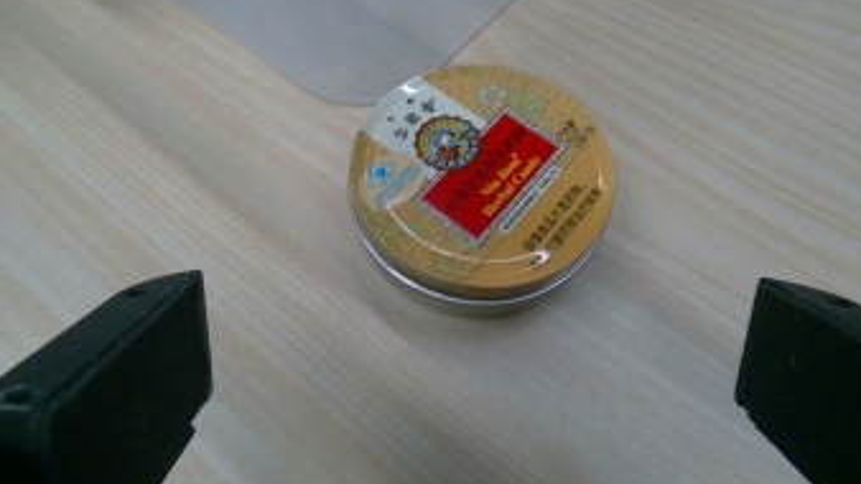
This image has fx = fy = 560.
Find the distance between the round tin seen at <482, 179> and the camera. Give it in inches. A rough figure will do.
6 inches
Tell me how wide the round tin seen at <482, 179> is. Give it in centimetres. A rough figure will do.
7 centimetres
